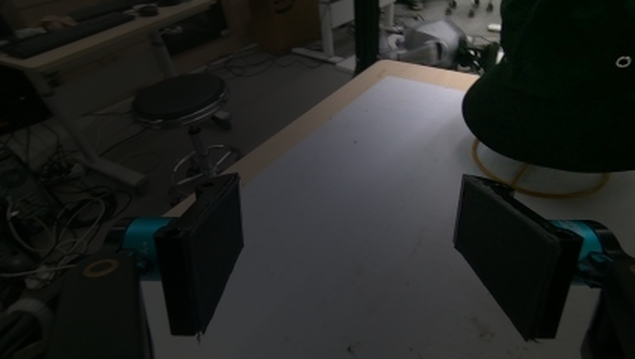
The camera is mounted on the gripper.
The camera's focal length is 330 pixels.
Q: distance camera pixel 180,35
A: About 2391 mm.
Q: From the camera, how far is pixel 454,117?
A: About 530 mm.
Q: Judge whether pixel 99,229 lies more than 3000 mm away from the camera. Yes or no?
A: No.
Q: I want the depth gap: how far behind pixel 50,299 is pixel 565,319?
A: About 218 mm.
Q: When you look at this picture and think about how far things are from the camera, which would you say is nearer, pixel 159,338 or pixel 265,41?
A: Pixel 159,338.
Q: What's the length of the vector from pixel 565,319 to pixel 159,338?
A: About 367 mm.
